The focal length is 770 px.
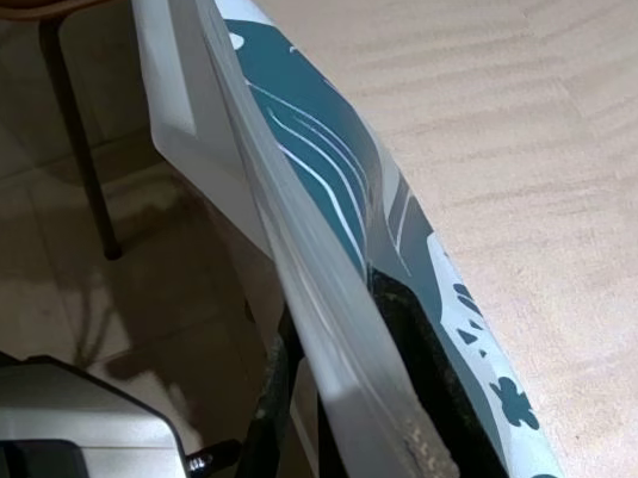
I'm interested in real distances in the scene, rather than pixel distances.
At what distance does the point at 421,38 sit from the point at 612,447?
16.6cm

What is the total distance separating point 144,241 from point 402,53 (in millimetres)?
826

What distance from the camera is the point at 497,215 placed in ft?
0.920

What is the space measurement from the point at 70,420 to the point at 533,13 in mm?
585

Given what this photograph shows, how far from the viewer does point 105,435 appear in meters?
0.721

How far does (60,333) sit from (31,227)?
0.552 ft

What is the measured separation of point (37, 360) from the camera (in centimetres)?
77.8

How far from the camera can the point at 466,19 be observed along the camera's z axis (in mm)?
314

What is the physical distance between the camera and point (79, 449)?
71.9 cm

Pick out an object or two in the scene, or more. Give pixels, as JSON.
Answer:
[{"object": "bag", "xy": [298, 153]}]

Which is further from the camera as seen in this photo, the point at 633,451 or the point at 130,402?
the point at 130,402

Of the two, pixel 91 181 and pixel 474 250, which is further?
pixel 91 181

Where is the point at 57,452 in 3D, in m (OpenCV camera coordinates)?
(-0.252, 0.205, 0.718)

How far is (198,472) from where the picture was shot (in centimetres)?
74.0

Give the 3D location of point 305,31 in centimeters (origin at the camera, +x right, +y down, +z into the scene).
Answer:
(-0.6, -8.0, 30.9)

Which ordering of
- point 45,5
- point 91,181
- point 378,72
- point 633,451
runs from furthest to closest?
point 91,181, point 45,5, point 378,72, point 633,451

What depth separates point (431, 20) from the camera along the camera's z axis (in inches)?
12.32

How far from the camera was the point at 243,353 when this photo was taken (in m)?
1.023
